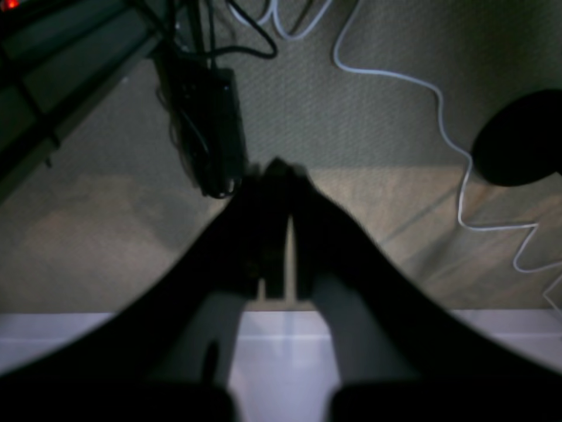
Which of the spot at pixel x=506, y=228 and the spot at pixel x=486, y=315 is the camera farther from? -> the spot at pixel x=486, y=315
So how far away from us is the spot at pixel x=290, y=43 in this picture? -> approx. 0.424 m
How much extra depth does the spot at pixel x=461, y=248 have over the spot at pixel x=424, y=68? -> approx. 0.239 m
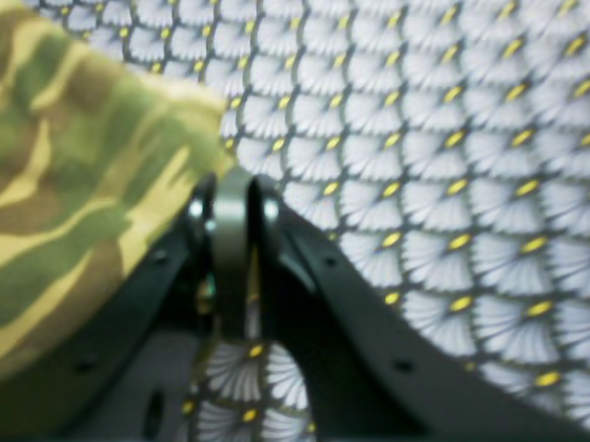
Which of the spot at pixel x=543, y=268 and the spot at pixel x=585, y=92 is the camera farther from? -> the spot at pixel x=585, y=92
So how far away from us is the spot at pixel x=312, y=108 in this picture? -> approx. 0.218 m
